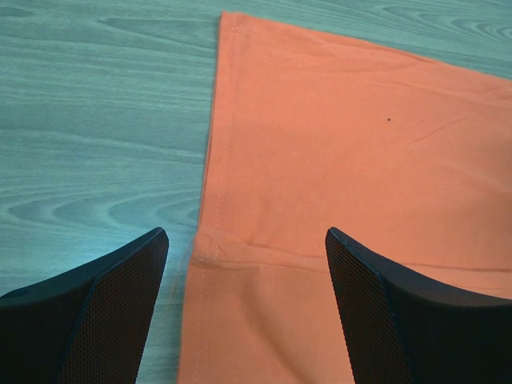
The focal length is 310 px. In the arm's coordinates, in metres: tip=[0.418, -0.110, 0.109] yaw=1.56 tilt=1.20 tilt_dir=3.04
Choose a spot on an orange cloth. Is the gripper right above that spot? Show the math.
Orange cloth: pixel (379, 143)
Spot straight below the gripper: (222, 258)
Gap right in the image ~ 0.143 m
Gap up in the image ~ 0.110 m
Image right, in the arm's axes = (cos(yaw), sin(yaw)) = (cos(1.56), sin(1.56)) = (0.011, 1.000)
Image up, in the arm's axes = (-sin(yaw), cos(yaw)) = (-1.000, 0.011)
Move = gap right * image right + gap up * image up = 0.143 * (0.011, 1.000) + 0.110 * (-1.000, 0.011) = (-0.108, 0.144) m
Goal = tip + move = (0.418, -0.110) + (-0.108, 0.144) = (0.310, 0.034) m
Length of the move = sqrt((-0.108)**2 + 0.144**2) = 0.180 m
Lined up (within 0.02 m)? 0.180 >= 0.02, so no
